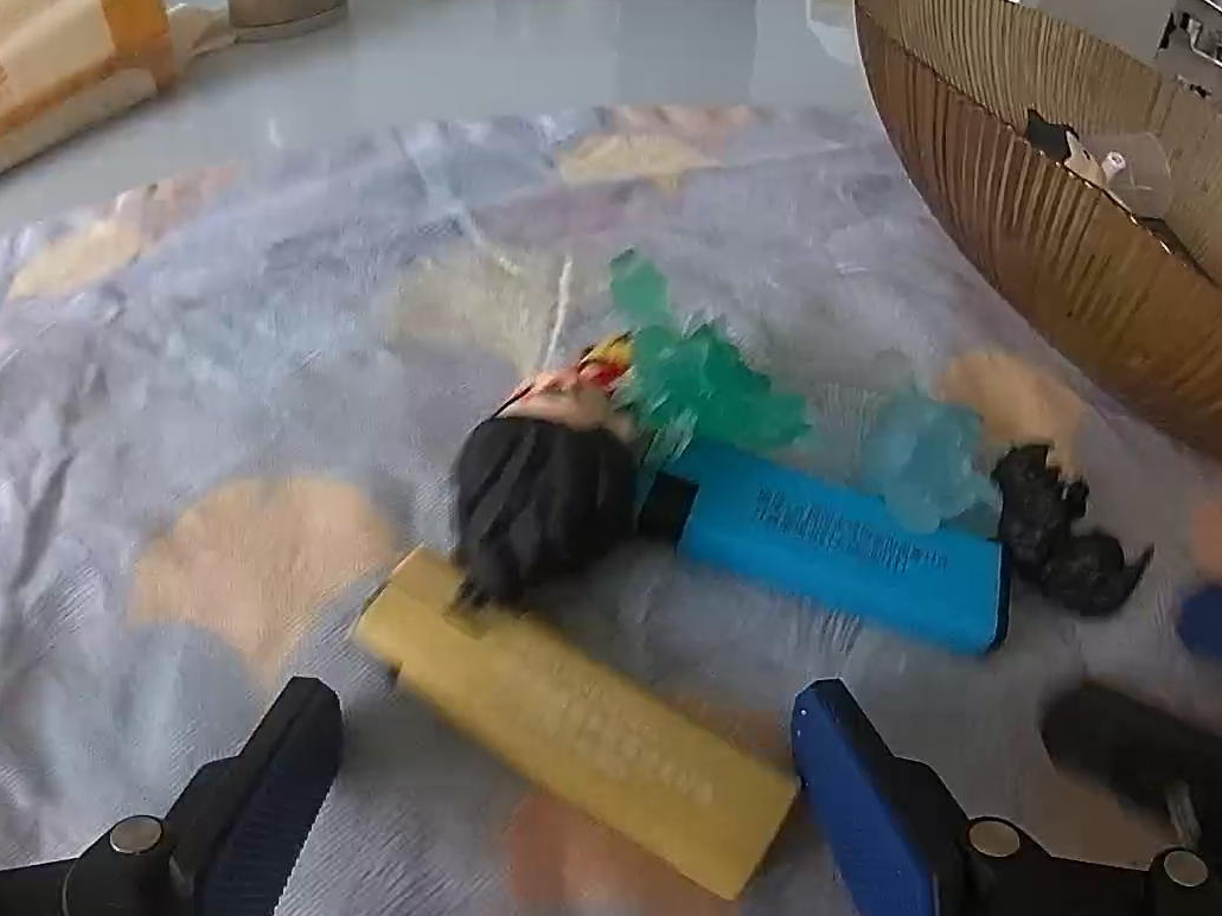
2 in wide hole, the yellow case pass or not
Yes

What is the depth value of the yellow case? In inches, please. Leave out the unit.
4.4

